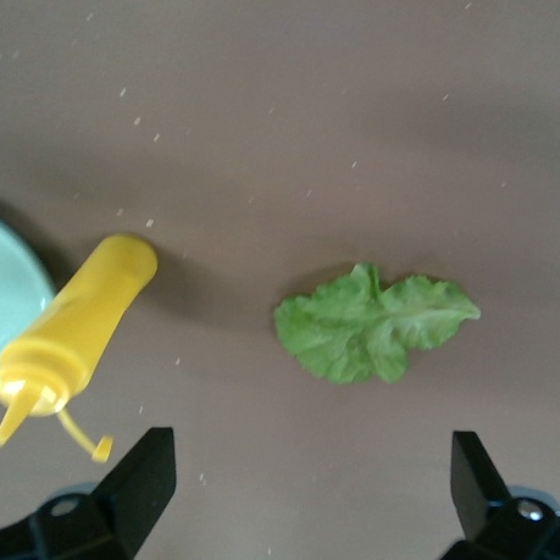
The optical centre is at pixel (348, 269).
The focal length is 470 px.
Give me the signed offset of the yellow squeeze bottle from the camera along each of the axes x right, y down, z forward, in mm.
(-160, 50, 249)
Can you work out the 3D position of the green lettuce leaf relative to the camera? Please use x right, y down, z forward and give the numbers in mm.
(3, 53, 406)
